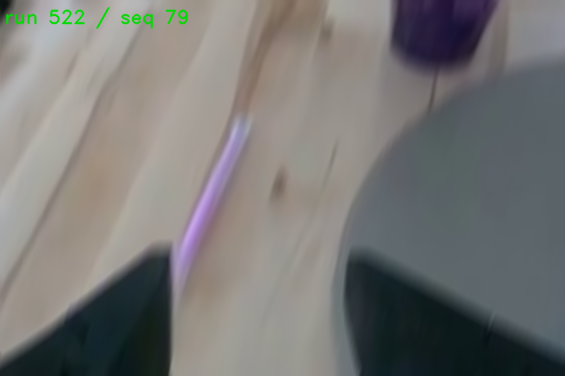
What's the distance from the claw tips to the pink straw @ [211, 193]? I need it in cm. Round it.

23

